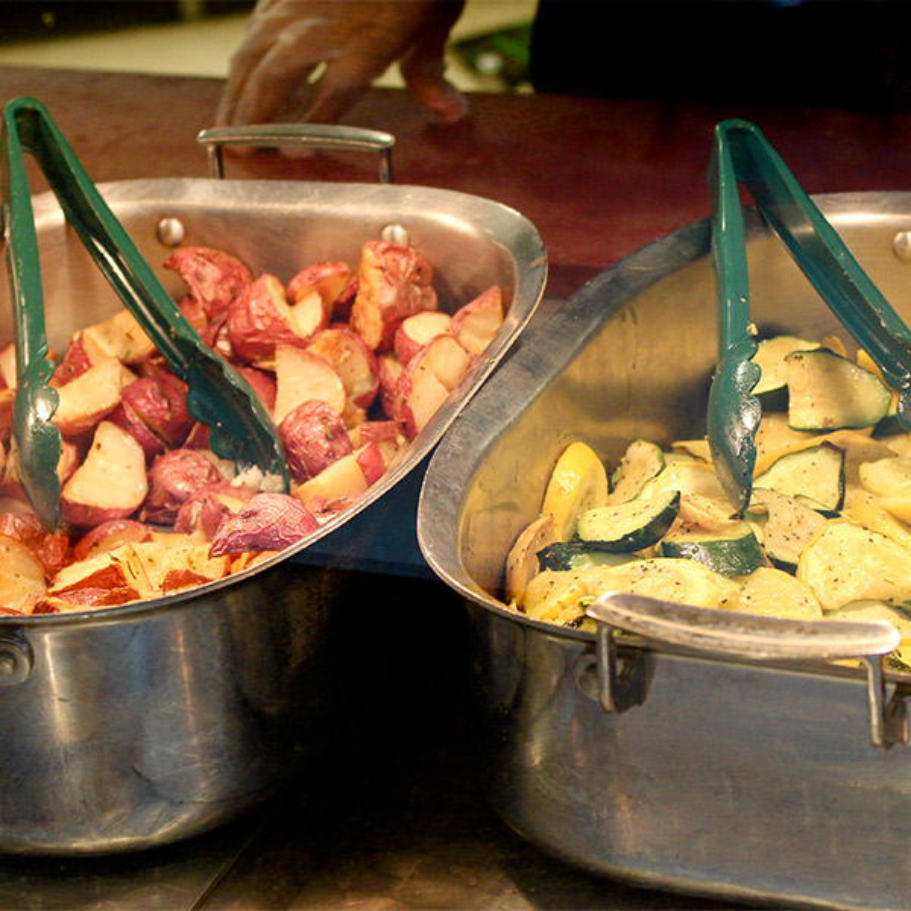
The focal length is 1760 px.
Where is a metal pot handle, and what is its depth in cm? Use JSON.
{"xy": [741, 647], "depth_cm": 63.9}
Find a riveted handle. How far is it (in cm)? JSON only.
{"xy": [298, 140], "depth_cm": 106.3}
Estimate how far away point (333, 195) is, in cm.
108.7
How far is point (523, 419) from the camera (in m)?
0.850
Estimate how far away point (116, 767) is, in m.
0.760
